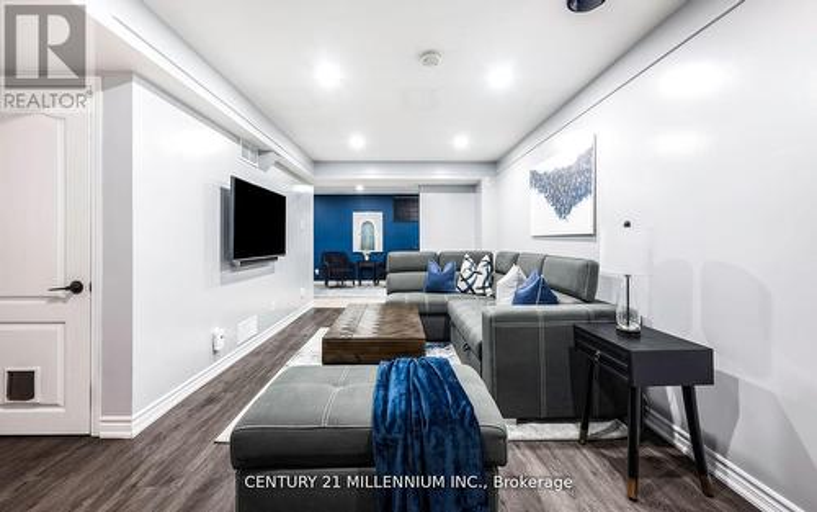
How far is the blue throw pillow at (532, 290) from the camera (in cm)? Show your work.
Opposite edges: (511, 301), (558, 301)
True span: about 33.0 cm
Span in the image = 558 - 511 = 47 px
Focal length: about 370 px
Depth = focal length * true span / span in the image = 370 * 33.0 / 47 = 259.8 cm
